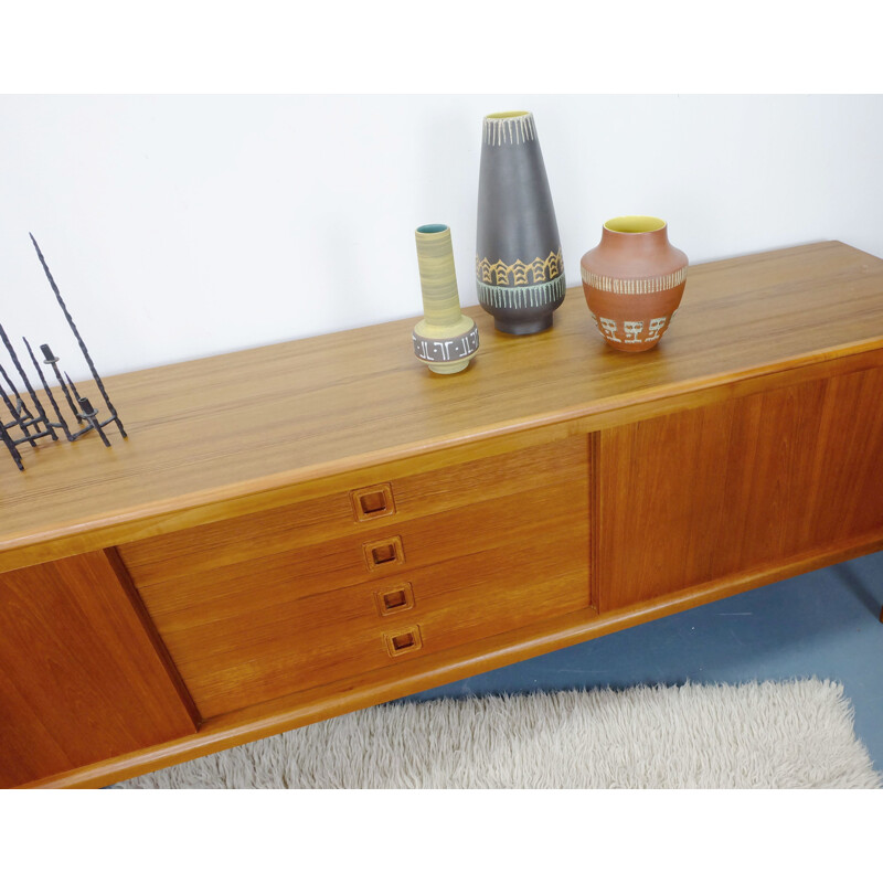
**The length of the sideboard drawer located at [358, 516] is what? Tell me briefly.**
Maybe 24 inches.

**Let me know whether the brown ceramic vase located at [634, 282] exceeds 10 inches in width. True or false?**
False

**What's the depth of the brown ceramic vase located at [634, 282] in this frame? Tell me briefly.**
46 inches.

